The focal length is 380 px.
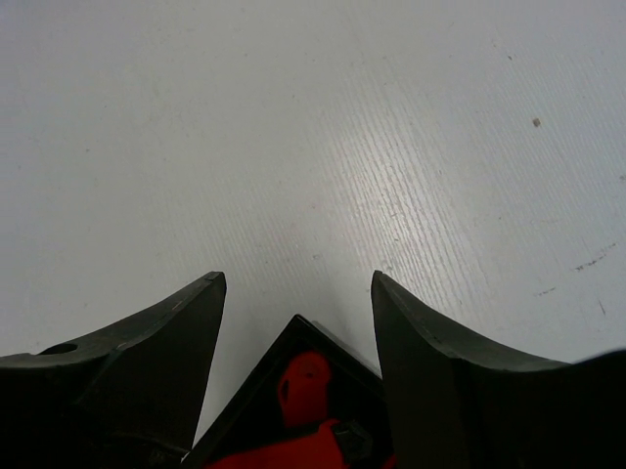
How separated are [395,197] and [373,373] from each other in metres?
0.139

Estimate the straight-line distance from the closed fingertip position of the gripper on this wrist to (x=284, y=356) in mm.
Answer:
85

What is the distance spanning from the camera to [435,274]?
287 mm

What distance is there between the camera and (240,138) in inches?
12.36

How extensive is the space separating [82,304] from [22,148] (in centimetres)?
15.2

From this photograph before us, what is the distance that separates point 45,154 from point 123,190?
0.083 metres

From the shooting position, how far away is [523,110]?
0.951 ft

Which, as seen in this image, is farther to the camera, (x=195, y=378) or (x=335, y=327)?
(x=335, y=327)

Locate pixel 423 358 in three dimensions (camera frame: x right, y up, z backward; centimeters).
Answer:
(2.4, -2.6, -8.5)

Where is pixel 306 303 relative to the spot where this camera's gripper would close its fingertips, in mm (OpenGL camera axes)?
(1, -32, -147)

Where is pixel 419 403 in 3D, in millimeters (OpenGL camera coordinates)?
(24, -37, -88)

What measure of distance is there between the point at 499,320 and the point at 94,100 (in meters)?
0.379

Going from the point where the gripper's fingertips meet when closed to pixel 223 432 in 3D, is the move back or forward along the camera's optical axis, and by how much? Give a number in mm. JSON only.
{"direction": "forward", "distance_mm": 66}

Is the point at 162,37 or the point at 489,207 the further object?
the point at 162,37

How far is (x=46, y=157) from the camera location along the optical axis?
333 millimetres

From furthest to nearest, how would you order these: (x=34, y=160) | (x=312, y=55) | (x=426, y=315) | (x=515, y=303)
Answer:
(x=34, y=160) → (x=312, y=55) → (x=515, y=303) → (x=426, y=315)

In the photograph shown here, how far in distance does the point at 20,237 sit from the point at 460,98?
38.6 centimetres

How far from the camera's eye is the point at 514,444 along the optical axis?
0.054m

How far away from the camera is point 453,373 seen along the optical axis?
0.221 ft

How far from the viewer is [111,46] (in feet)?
1.100

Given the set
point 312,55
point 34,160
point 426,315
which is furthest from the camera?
point 34,160

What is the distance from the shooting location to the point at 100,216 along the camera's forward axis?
0.322 meters

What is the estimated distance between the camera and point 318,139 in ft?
1.005

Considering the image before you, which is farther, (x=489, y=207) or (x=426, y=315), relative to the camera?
(x=489, y=207)

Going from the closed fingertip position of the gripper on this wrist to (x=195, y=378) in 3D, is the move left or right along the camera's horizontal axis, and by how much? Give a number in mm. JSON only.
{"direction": "left", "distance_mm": 29}

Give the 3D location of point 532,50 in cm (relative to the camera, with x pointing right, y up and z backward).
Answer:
(17.0, 14.7, -29.3)

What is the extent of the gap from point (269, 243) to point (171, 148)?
0.385ft
